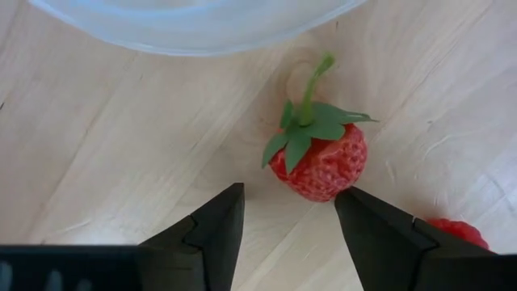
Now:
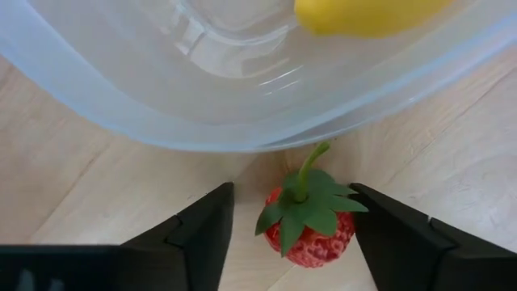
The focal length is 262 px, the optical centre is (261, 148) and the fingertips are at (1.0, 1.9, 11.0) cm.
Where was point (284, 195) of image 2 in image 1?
[289, 124]
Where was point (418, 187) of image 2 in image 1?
[434, 111]
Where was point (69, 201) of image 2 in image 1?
[77, 166]
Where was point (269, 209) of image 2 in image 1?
[273, 140]
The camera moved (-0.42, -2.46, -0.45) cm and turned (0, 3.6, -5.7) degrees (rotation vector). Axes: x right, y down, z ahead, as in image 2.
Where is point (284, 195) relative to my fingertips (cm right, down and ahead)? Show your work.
Same point in image 1: (289, 124)
Lens distortion: small
Without the rotation = (289, 124) rotated by (0, -3.6, 5.7) degrees = (275, 126)
Shift in y = 126 - 195 = -69 px
Pixels from centre = 126 - 148 = -22 px
Depth = (focal length · move down - pixels from centre · move ahead) / shift = (262 · (-2.46) - (-22) · (-0.45)) / (-69) = (-644.52 - 9.9) / (-69) = -654.42 / (-69) = 9.5 cm
Right of the camera = (x - centre x) · depth / focal length = (284 - 261) · 9.5 / 262 = 0.8 cm
Down from the camera = (y - centre y) · depth / focal length = (195 - 148) · 9.5 / 262 = 1.7 cm
From the fingertips = (right, down, depth) - fingertips = (0.8, 1.7, 9.5) - (1.0, 1.9, 11.0) = (-0.2, -0.2, -1.5) cm
Between the fingers? yes
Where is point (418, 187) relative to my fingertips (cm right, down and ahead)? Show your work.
Same point in image 1: (434, 111)
Lens distortion: small
Without the rotation = (434, 111) rotated by (0, -3.6, 5.7) degrees = (414, 128)
Shift in y = 128 - 187 = -59 px
Pixels from centre = 128 - 148 = -20 px
Depth = (focal length · move down - pixels from centre · move ahead) / shift = (262 · (-2.46) - (-20) · (-0.45)) / (-59) = (-644.52 - 9) / (-59) = -653.52 / (-59) = 11.1 cm
Right of the camera = (x - centre x) · depth / focal length = (418 - 261) · 11.1 / 262 = 6.7 cm
Down from the camera = (y - centre y) · depth / focal length = (187 - 148) · 11.1 / 262 = 1.7 cm
From the fingertips = (right, down, depth) - fingertips = (6.7, 1.7, 11.1) - (1.0, 1.9, 11.0) = (5.7, -0.2, 0.1) cm
Between the fingers? no
